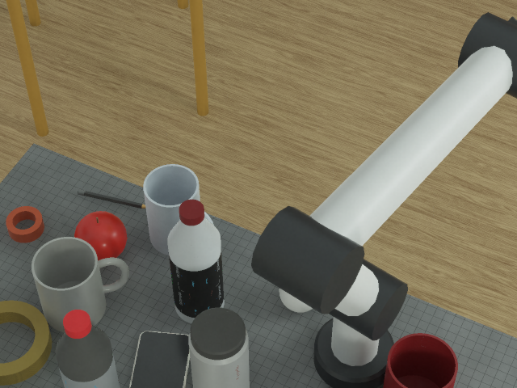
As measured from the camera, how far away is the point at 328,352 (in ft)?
4.71

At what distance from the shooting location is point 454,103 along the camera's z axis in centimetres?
126.1

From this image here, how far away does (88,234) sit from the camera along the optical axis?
1521 millimetres

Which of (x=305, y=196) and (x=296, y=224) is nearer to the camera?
(x=296, y=224)

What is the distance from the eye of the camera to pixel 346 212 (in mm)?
1145

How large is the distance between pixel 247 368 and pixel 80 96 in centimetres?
154.8

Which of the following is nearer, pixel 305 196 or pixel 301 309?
pixel 301 309

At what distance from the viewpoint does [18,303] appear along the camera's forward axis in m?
1.50

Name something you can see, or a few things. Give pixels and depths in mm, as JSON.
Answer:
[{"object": "pencil", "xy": [111, 199], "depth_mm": 1626}]

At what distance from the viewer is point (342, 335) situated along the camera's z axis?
1.38 metres

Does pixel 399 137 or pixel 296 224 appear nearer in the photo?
pixel 296 224

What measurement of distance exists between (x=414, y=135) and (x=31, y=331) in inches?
23.09

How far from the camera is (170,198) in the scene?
1585mm

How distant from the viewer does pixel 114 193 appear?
1641mm

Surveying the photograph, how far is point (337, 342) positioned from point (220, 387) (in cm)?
15.5

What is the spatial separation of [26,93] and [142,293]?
1382 millimetres

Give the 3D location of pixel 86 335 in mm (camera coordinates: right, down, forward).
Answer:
(-191, 156, 1278)

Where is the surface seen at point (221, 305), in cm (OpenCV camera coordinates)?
(-4.8, 14.5, 150.5)
